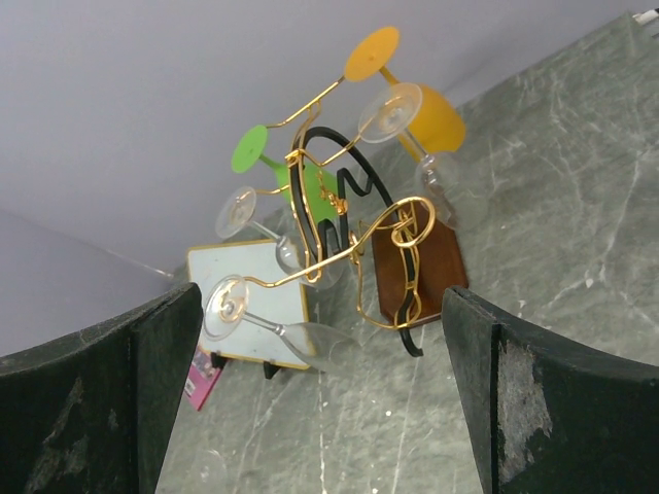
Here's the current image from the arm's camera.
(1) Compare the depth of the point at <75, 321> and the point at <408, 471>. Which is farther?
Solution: point at <75, 321>
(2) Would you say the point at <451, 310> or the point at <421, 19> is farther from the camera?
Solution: point at <421, 19>
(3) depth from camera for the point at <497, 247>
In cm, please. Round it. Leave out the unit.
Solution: 56
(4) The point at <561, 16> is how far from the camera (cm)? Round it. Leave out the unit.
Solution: 60
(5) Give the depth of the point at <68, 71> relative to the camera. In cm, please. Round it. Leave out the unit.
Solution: 62
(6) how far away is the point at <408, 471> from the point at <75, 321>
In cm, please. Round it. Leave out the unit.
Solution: 78
